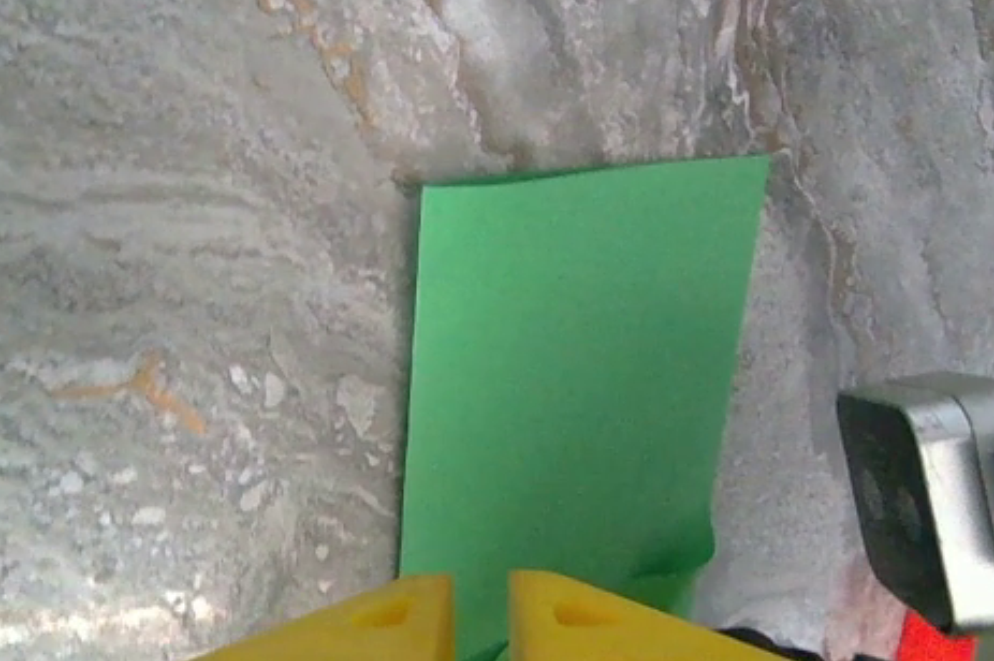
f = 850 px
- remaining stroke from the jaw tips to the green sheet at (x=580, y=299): 75mm
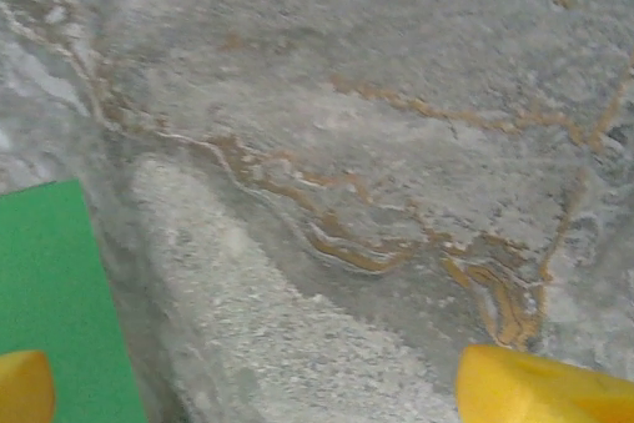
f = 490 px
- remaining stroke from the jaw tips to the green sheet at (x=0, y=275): 65mm
